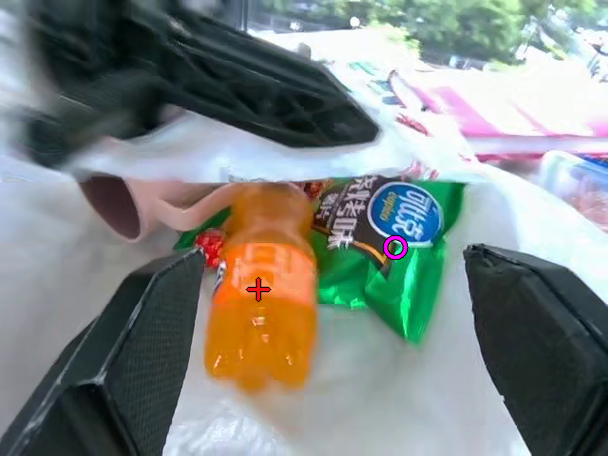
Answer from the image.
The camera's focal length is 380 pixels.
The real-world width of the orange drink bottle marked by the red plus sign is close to 4.8 centimetres.
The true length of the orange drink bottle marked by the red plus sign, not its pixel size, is 11.3 centimetres.
